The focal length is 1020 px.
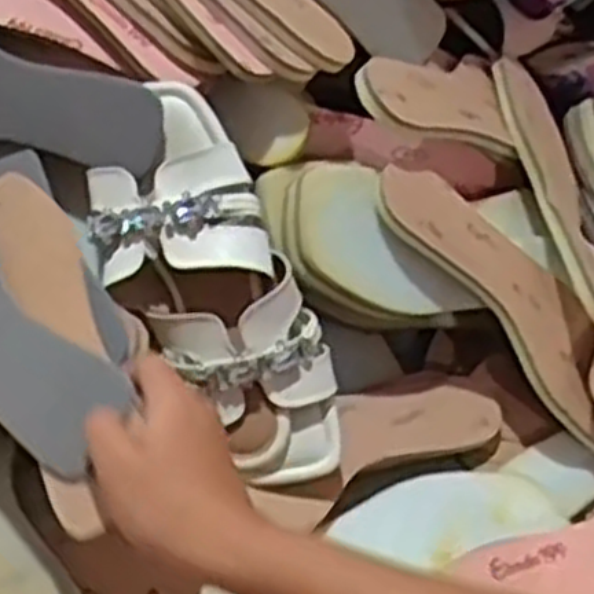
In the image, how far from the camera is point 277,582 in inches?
17.03

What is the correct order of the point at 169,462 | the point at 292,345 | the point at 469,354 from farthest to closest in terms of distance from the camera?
the point at 469,354, the point at 292,345, the point at 169,462

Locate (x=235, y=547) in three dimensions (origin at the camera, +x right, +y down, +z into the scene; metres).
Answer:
(-0.026, 0.106, 0.439)

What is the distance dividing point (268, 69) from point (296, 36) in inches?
1.04

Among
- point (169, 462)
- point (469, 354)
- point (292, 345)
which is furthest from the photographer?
point (469, 354)

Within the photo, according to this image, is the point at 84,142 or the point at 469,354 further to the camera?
the point at 469,354

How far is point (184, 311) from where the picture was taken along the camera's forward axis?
0.600 m

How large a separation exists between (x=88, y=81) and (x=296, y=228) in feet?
0.505

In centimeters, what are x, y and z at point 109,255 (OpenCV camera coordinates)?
(-11.0, -2.4, 59.0)

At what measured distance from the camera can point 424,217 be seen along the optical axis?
2.050 ft

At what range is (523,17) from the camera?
80.7 cm

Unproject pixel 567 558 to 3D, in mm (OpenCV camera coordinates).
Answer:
(156, 151, 616)

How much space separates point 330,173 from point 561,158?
0.214 metres

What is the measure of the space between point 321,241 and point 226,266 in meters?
0.072

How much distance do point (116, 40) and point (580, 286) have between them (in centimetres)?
32.2

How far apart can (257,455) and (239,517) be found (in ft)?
0.535

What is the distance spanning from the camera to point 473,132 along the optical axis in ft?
2.225

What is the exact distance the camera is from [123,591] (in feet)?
1.873

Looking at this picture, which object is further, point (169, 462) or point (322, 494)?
point (322, 494)

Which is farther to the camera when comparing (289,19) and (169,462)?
(289,19)

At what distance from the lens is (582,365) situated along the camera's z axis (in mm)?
654

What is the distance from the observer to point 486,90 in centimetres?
71.8

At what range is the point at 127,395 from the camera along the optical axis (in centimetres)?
50.4
